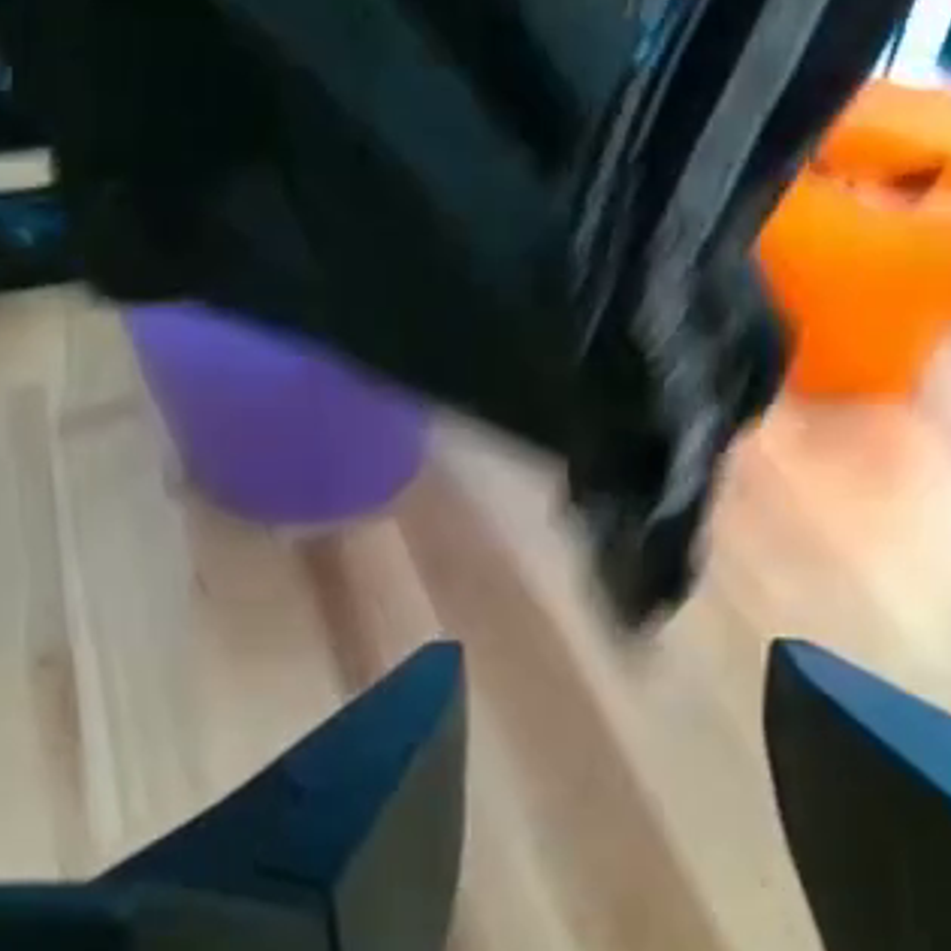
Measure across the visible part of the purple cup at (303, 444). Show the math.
Actual size ≈ 11.4 cm
Opposite edges: (139, 368), (399, 489)
Apparent size = √((399 - 139)² + (489 - 368)²) = 287 px
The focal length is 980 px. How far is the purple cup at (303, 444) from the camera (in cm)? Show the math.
Distance = focal length × actual size / apparent size = 980 × 11.4 / 287 = 38.9 cm
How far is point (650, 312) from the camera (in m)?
0.081
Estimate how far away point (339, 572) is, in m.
0.399
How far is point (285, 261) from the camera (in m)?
0.110
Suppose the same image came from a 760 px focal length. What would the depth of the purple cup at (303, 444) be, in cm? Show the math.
Distance = focal length × actual size / apparent size = 760 × 11.4 / 287 = 30.2 cm
